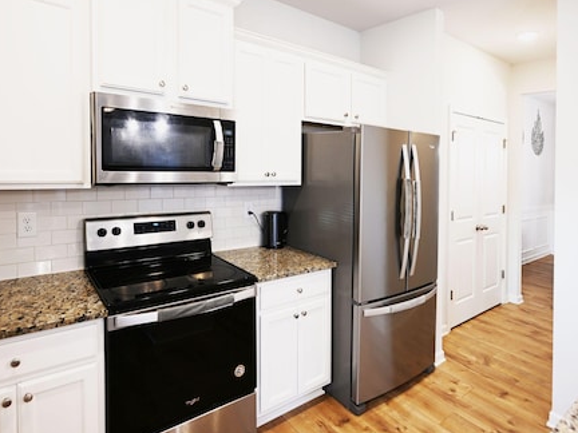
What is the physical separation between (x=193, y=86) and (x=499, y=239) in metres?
3.85

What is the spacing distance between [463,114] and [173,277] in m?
3.19

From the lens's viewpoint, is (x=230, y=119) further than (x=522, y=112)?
No

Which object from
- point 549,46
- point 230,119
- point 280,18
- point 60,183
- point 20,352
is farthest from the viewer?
point 549,46

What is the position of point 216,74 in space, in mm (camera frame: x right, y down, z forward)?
(-408, -789, 2104)

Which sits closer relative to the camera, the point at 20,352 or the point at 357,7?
the point at 20,352

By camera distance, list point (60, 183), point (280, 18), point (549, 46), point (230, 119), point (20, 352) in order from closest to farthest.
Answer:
point (20, 352) < point (60, 183) < point (230, 119) < point (280, 18) < point (549, 46)

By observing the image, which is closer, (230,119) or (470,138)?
(230,119)

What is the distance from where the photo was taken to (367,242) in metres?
2.34

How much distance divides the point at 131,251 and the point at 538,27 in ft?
12.2

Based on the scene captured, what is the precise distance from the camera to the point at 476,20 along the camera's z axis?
3.19m

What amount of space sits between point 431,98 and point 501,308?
2.76 metres

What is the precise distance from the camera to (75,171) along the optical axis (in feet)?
5.76

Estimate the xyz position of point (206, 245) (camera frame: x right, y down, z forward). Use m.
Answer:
(-0.55, 0.19, 2.48)

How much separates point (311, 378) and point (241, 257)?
89 centimetres

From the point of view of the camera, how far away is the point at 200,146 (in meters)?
2.06

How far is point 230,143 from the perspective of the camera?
2.16m

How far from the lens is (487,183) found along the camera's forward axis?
4119mm

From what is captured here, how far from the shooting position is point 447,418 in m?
2.36

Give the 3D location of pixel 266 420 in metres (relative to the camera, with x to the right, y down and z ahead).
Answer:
(-0.14, 1.23, 2.26)

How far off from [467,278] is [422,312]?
4.85ft

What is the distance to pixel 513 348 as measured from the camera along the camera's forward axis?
3.36m

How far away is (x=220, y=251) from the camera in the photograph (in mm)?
2607
